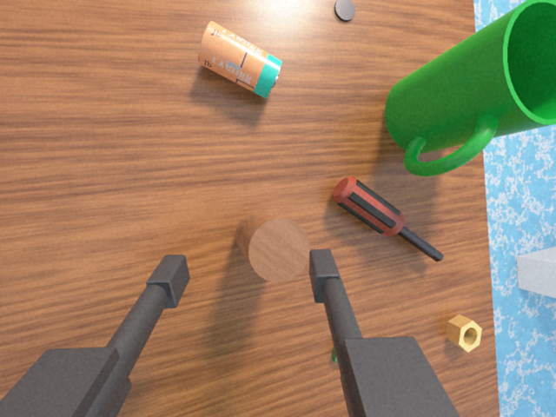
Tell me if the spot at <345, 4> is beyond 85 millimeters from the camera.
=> yes
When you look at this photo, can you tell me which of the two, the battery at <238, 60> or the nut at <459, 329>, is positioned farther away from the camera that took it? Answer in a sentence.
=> Comparing how far the battery at <238, 60> and the nut at <459, 329> are from the camera, the farther is the nut.
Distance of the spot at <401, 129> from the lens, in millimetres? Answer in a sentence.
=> The camera depth at the spot at <401, 129> is 205 millimeters.
